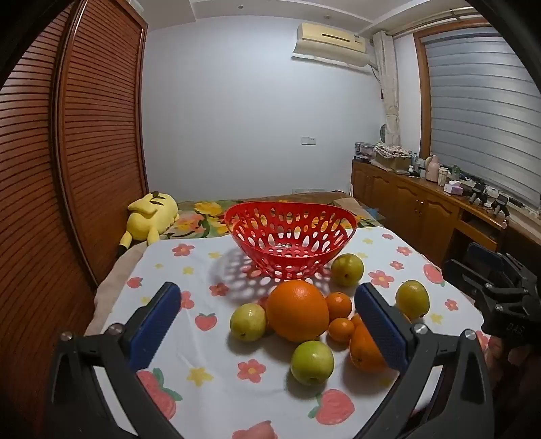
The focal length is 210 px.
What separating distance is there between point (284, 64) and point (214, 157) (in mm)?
1307

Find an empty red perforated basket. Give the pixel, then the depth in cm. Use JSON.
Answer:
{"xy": [291, 236], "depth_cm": 49.1}

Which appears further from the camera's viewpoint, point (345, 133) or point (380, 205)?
point (345, 133)

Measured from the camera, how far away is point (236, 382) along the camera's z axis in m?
0.194

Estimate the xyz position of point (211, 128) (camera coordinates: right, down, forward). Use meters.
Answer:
(-0.590, -0.994, 1.945)

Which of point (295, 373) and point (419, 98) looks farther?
point (419, 98)

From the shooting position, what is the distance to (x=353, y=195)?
2.417m

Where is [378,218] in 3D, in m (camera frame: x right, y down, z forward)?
(1.076, -0.058, 1.823)

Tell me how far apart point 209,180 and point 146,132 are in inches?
36.23

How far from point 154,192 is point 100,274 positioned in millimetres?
626

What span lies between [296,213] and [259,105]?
74.08 inches

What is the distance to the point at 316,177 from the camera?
93.49 inches

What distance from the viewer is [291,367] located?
0.190m

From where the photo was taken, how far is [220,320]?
28.5cm

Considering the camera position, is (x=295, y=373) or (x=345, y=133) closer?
(x=295, y=373)

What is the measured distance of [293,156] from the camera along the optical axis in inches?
87.75

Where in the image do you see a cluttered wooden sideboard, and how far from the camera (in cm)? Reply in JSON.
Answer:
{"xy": [423, 199], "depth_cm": 129.4}

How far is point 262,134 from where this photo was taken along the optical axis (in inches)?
81.30

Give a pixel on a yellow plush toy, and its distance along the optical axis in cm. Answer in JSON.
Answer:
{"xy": [150, 216], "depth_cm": 92.6}

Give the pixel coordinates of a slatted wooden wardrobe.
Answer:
(68, 152)

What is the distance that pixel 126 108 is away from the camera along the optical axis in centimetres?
83.5
